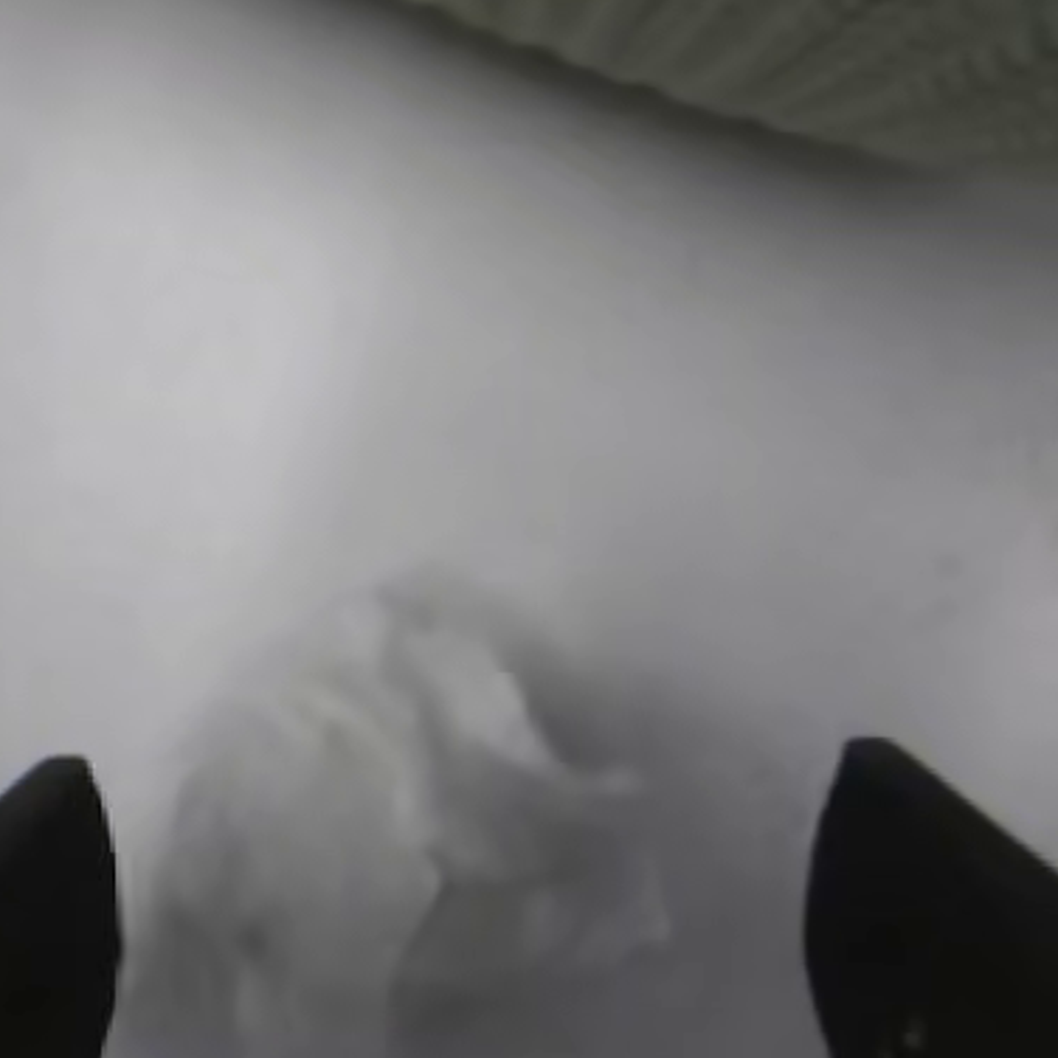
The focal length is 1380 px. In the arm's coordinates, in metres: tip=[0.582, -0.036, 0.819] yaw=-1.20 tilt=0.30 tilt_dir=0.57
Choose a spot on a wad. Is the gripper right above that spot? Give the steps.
Wad: pixel (412, 811)
Spot straight below the gripper: (485, 730)
Error right in the picture ~ -0.009 m
Error up in the picture ~ -0.009 m
Picture right, in the arm's axes = (cos(yaw), sin(yaw)) = (cos(-1.20), sin(-1.20)) = (0.362, -0.932)
Picture up, in the arm's axes = (-sin(yaw), cos(yaw)) = (0.932, 0.362)
Move = error right * picture right + error up * picture up = -0.009 * (0.362, -0.932) + (-0.009) * (0.932, 0.362) = (-0.012, 0.005) m
Target = tip + move = (0.582, -0.036) + (-0.012, 0.005) = (0.570, -0.031) m
Length of the move = sqrt((-0.012)**2 + 0.005**2) = 0.013 m
Lined up (within 0.02 m)? 0.013 < 0.02, so yes
